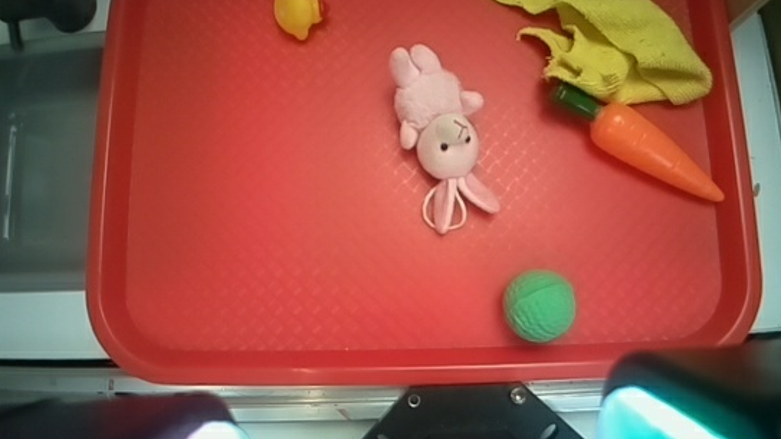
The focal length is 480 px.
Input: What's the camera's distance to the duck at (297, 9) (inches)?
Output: 11.5 in
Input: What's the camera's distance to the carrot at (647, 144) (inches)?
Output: 10.9 in
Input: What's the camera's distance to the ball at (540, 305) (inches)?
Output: 10.2 in
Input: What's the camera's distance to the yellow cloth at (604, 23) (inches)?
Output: 11.2 in
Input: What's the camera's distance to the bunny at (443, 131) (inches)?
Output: 10.5 in
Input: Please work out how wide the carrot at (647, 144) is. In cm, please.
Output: 2.7 cm
